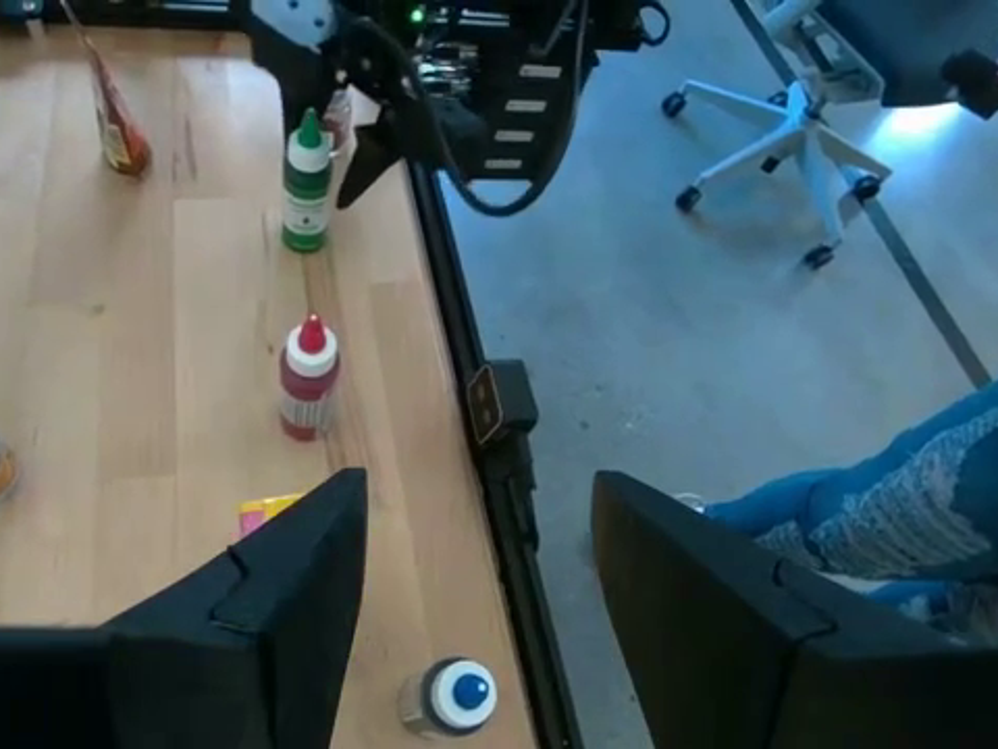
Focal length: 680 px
Sliding the white cap at pixel <462, 693> away from the green bottle at pixel <306, 148>? Push it right or left, as the camera sees it?
a: left
b: right
Answer: b: right
If this shot were displayed mirrored, like a selfie preview, is the white cap at pixel <462, 693> on the right or left of the green bottle at pixel <306, 148>?
a: right
b: left
Answer: b: left
Relative to the white cap at pixel <462, 693>, does the green bottle at pixel <306, 148> belong to the foreground or the background of the shot?
a: the background
b: the foreground
Answer: a: the background
